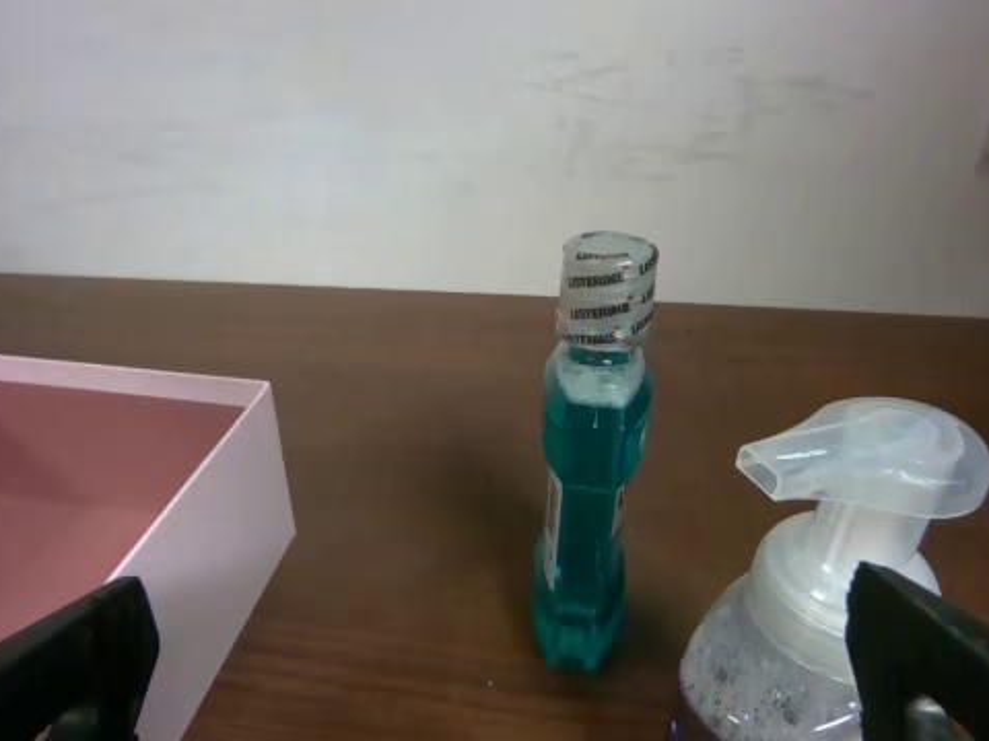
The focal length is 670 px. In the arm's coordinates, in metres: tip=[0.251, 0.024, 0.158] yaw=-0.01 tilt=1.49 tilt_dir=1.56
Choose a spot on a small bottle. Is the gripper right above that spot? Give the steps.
Small bottle: at (880, 455)
Going straight down, the gripper lands: below the image
Error right in the image ≈ 0.086 m
Error up in the image ≈ 0.047 m
Image right, in the arm's axes = (cos(yaw), sin(yaw)) = (cos(-0.01), sin(-0.01)) = (1.000, -0.010)
Image up, in the arm's axes = (-sin(yaw), cos(yaw)) = (0.010, 1.000)
Move = error right × image right + error up × image up = 0.086 × (1.000, -0.010) + 0.047 × (0.010, 1.000) = (0.086, 0.046) m
New position = tip + move = (0.251, 0.024) + (0.086, 0.046) = (0.337, 0.070) m
Distance to move = √(0.086² + 0.046²) = 0.098 m
Lined up (within 0.02 m)? 0.098 ≥ 0.02, so no
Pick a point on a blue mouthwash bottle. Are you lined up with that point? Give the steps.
Blue mouthwash bottle: at (596, 373)
Going straight down, the gripper lands: below the image
Error right in the image ≈ 0.040 m
Error up in the image ≈ 0.123 m
Image right, in the arm's axes = (cos(yaw), sin(yaw)) = (cos(-0.01), sin(-0.01)) = (1.000, -0.010)
Image up, in the arm's axes = (-sin(yaw), cos(yaw)) = (0.010, 1.000)
Move = error right × image right + error up × image up = 0.040 × (1.000, -0.010) + 0.123 × (0.010, 1.000) = (0.041, 0.123) m
New position = tip + move = (0.251, 0.024) + (0.041, 0.123) = (0.292, 0.147) m
Distance to move = √(0.041² + 0.123²) = 0.130 m
Lined up (within 0.02 m)? 0.130 ≥ 0.02, so no
